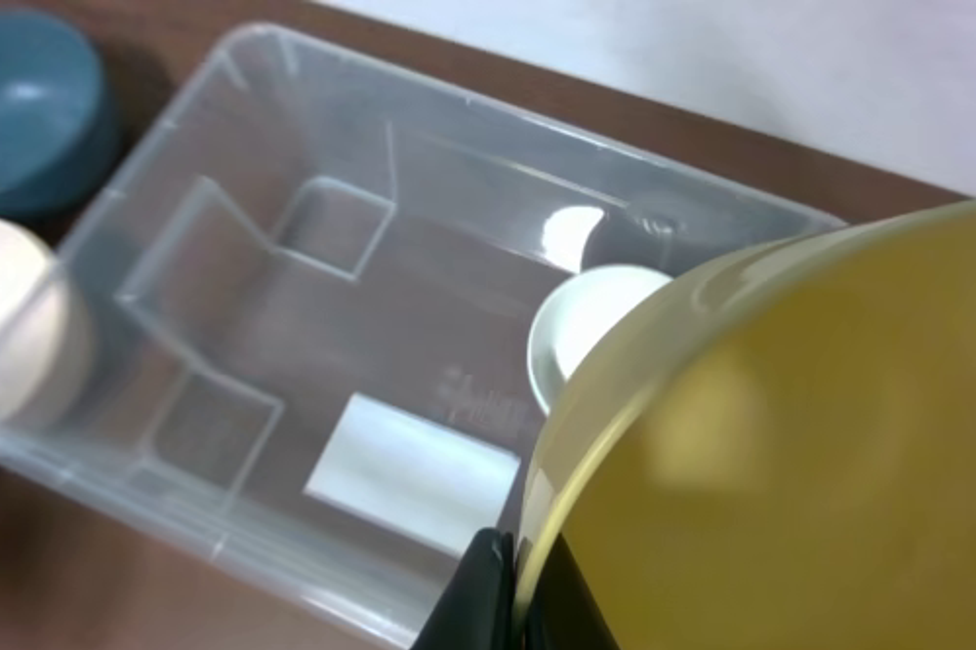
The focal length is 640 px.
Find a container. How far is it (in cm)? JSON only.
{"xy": [332, 233], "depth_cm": 47.7}
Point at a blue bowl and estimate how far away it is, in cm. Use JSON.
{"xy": [2, 108], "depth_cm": 49.8}
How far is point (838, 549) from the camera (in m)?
0.137
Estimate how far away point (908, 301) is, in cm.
12.1
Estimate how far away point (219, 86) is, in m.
0.356
